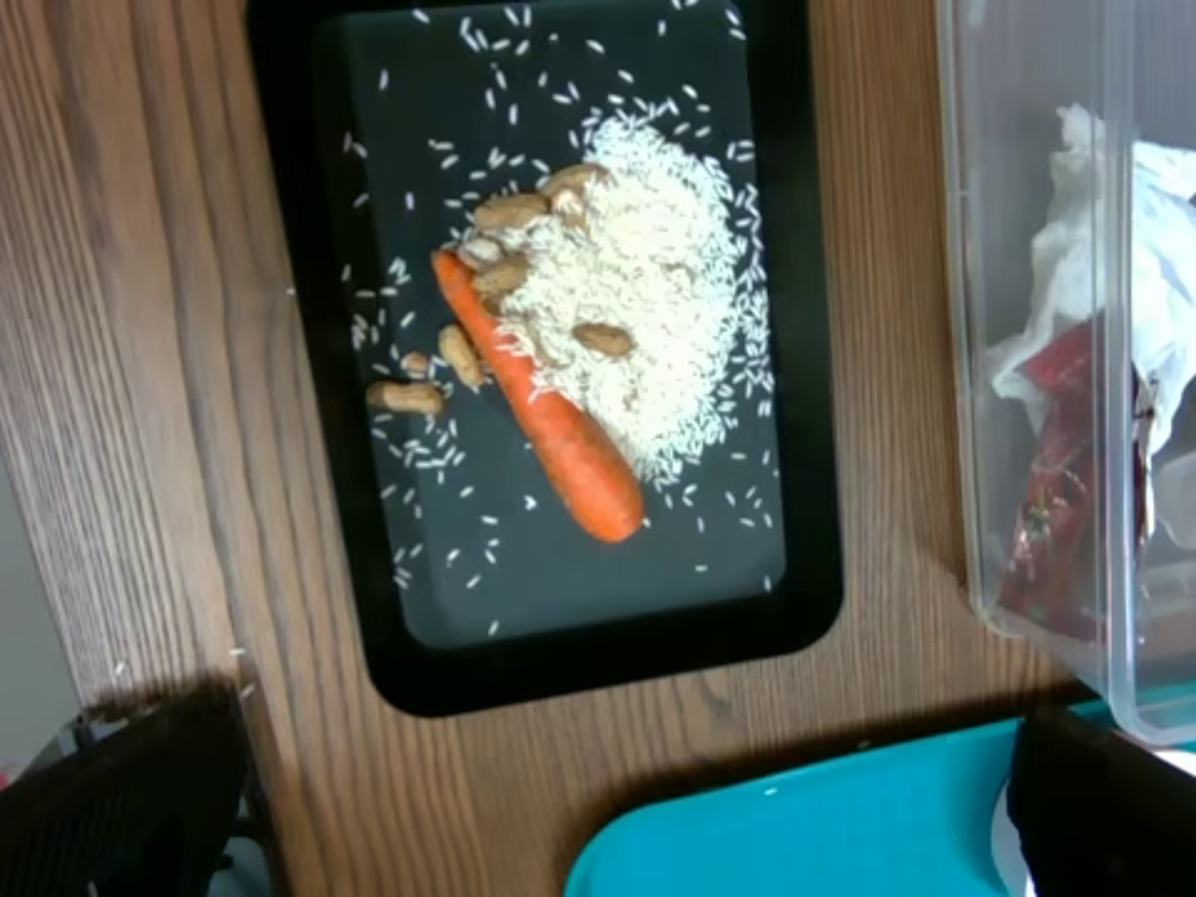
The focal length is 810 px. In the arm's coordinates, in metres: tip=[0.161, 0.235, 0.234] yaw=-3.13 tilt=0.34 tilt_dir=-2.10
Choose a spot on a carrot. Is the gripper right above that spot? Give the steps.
Carrot: pixel (581, 459)
Where the gripper would land: (522, 439)
Offset right in the image ~ 0.021 m
Offset up in the image ~ -0.005 m
Image right, in the arm's axes = (cos(yaw), sin(yaw)) = (cos(-3.13), sin(-3.13)) = (-1.000, -0.012)
Image up, in the arm's axes = (-sin(yaw), cos(yaw)) = (0.012, -1.000)
Move = offset right * image right + offset up * image up = 0.021 * (-1.000, -0.012) + (-0.005) * (0.012, -1.000) = (-0.021, 0.005) m
New position = tip + move = (0.161, 0.235) + (-0.021, 0.005) = (0.140, 0.240) m
Length of the move = sqrt((-0.021)**2 + 0.005**2) = 0.022 m
Lined up (within 0.02 m)? 0.022 >= 0.02, so no
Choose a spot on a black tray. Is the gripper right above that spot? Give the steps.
Black tray: pixel (586, 614)
Where the gripper would land: (522, 439)
Offset right in the image ~ 0.026 m
Offset up in the image ~ -0.076 m
Image right, in the arm's axes = (cos(yaw), sin(yaw)) = (cos(-3.13), sin(-3.13)) = (-1.000, -0.012)
Image up, in the arm's axes = (-sin(yaw), cos(yaw)) = (0.012, -1.000)
Move = offset right * image right + offset up * image up = 0.026 * (-1.000, -0.012) + (-0.076) * (0.012, -1.000) = (-0.027, 0.076) m
New position = tip + move = (0.161, 0.235) + (-0.027, 0.076) = (0.134, 0.311) m
Length of the move = sqrt((-0.027)**2 + 0.076**2) = 0.081 m
Lined up (within 0.02 m)? 0.081 >= 0.02, so no
